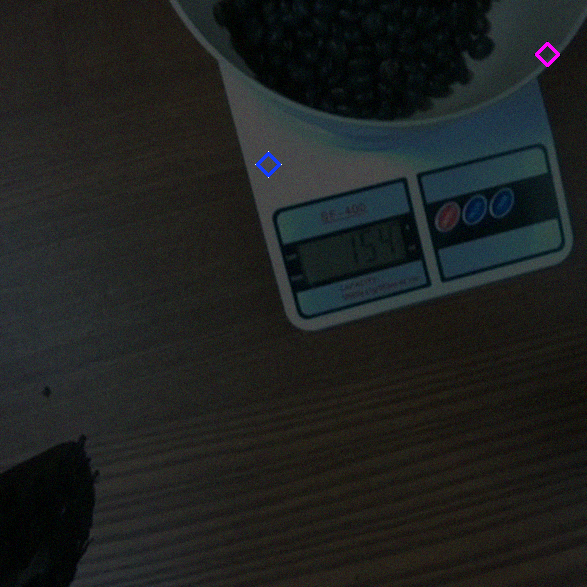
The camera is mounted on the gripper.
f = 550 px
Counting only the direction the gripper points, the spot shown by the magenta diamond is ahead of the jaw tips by 139 millimeters.
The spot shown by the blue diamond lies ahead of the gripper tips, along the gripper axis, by 191 millimeters.
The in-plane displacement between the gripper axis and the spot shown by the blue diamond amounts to 44 millimeters to the left and 7 millimeters up.
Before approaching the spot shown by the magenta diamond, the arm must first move 66 millimeters to the right and 60 millimeters up.
